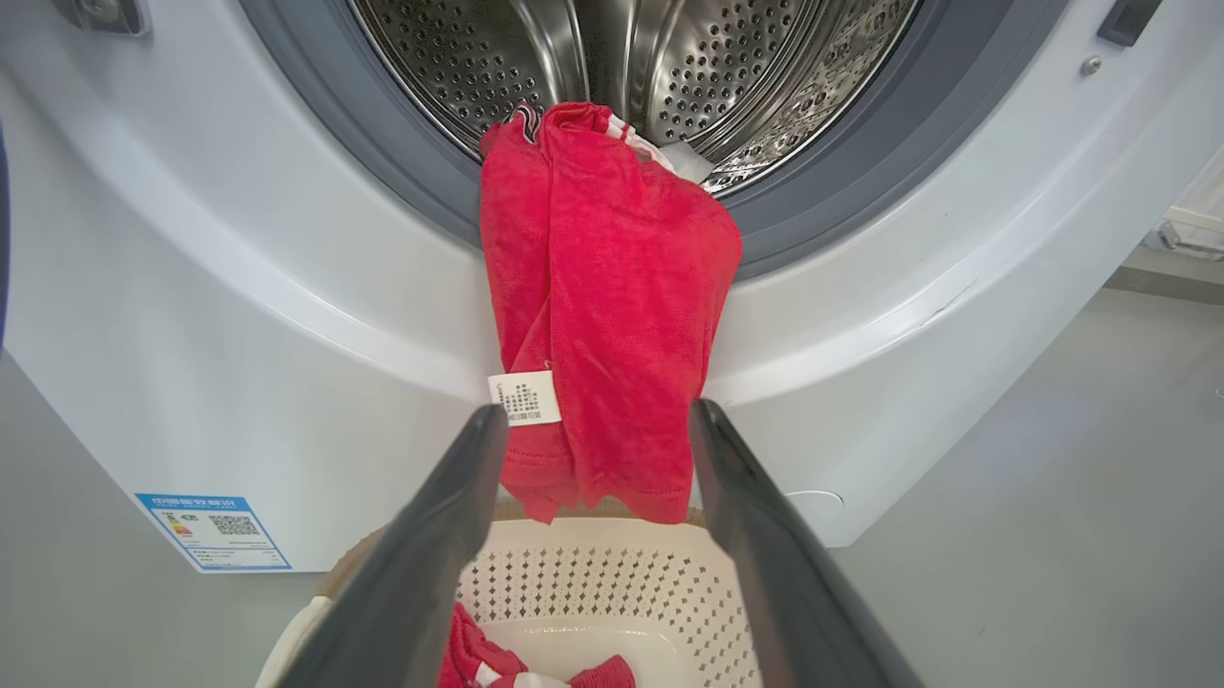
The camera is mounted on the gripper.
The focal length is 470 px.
**What size is the hanging garment along its longest edge? (Unit: centimetres)**
At full length, the hanging garment measures close to 20.5cm.

**I'd like to know which is nearer the camera: the hanging garment or the steel drum.**
Of the hanging garment and the steel drum, the one in front from the camera's view is the hanging garment.

**Could a parallel gripper set to 5cm close around the hanging garment?**
no

